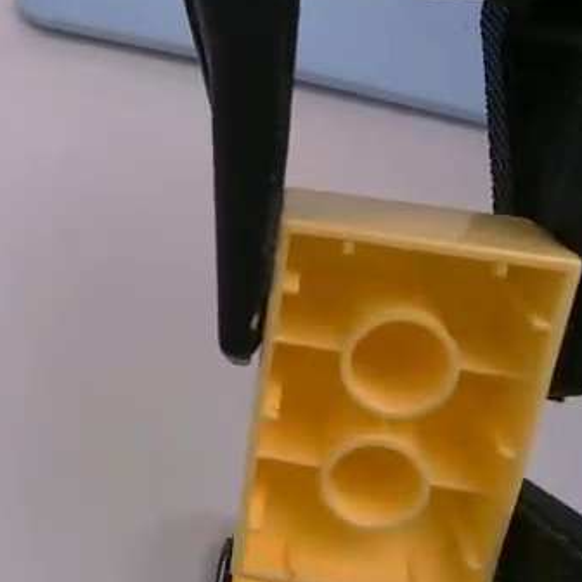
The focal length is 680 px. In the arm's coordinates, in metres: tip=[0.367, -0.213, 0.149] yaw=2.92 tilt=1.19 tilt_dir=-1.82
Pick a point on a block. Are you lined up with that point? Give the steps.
Block: at (416, 324)
Spot straight below the gripper: (208, 508)
Offset right in the image ≈ 0.021 m
Offset up in the image ≈ 0.008 m
Image right, in the arm's axes = (cos(yaw), sin(yaw)) = (cos(2.92), sin(2.92)) = (-0.976, 0.220)
Image up, in the arm's axes = (-sin(yaw), cos(yaw)) = (-0.220, -0.976)
Move = offset right × image right + offset up × image up = 0.021 × (-0.976, 0.220) + 0.008 × (-0.220, -0.976) = (-0.022, -0.003) m
New position = tip + move = (0.367, -0.213) + (-0.022, -0.003) = (0.345, -0.216) m
Distance to move = √((-0.022)² + (-0.003)²) = 0.022 m
Lined up (within 0.02 m)? 0.022 ≥ 0.02, so no
